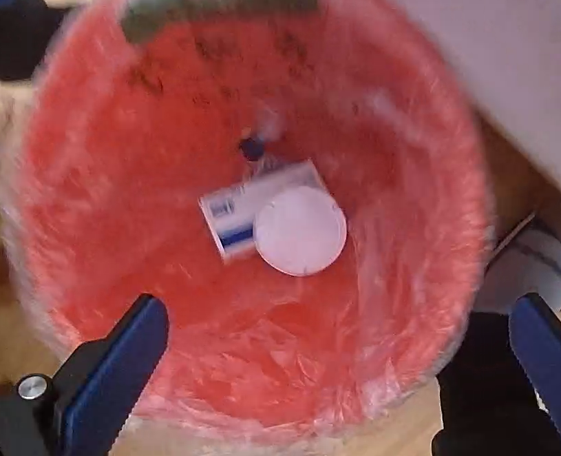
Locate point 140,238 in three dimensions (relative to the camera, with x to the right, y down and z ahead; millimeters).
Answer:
(-120, 11, 349)

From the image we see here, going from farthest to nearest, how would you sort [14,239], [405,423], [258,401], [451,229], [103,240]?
1. [405,423]
2. [103,240]
3. [14,239]
4. [258,401]
5. [451,229]

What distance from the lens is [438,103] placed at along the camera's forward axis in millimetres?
181

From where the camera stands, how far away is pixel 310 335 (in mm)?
301

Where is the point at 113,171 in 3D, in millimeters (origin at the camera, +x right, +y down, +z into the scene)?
(-137, -43, 326)

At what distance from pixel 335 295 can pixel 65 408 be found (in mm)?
280

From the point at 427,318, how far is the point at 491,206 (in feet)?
0.207

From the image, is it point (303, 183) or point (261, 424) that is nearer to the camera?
point (261, 424)

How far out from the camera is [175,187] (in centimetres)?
38.6

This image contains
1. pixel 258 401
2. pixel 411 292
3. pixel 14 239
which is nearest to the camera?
pixel 411 292

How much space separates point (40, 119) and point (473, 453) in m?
0.402

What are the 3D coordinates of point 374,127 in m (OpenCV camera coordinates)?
(0.058, -0.062, 0.253)

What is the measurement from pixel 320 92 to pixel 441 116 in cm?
12.8

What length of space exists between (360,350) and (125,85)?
248mm

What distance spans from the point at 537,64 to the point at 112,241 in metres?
0.312

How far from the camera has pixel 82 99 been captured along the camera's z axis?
0.916ft

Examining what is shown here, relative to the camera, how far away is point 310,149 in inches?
14.45

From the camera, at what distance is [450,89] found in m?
0.177

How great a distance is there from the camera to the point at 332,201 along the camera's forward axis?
0.359m

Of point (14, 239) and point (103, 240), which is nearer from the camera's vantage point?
point (14, 239)

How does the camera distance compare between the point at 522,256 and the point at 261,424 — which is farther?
the point at 522,256

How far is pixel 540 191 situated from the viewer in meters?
0.383

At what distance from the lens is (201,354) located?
0.884ft
